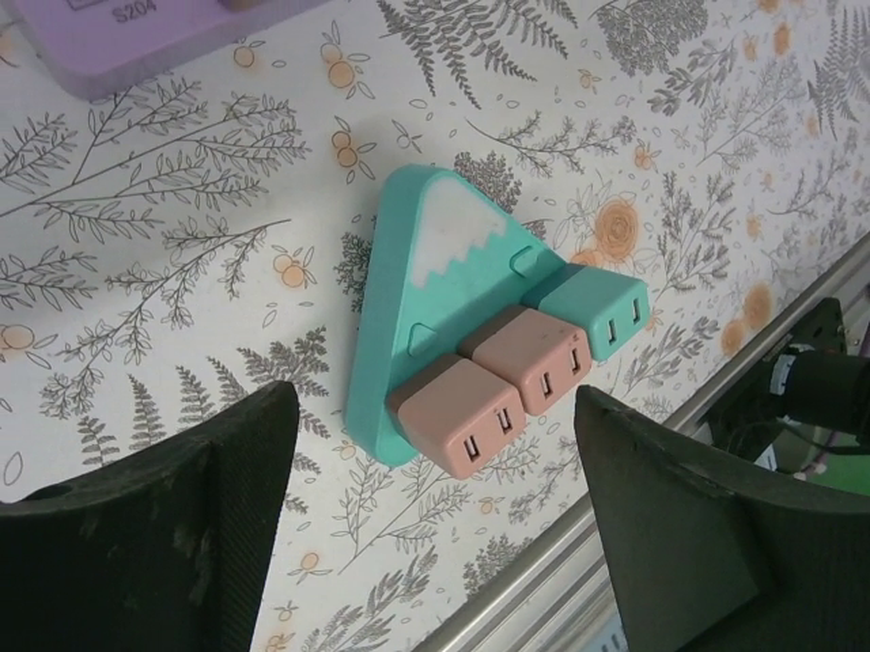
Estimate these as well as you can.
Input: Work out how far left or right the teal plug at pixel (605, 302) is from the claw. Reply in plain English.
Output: The left/right displacement of the teal plug at pixel (605, 302) relative to the tool tip is 7.5 centimeters to the right.
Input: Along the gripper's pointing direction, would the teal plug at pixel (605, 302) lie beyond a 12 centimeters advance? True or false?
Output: false
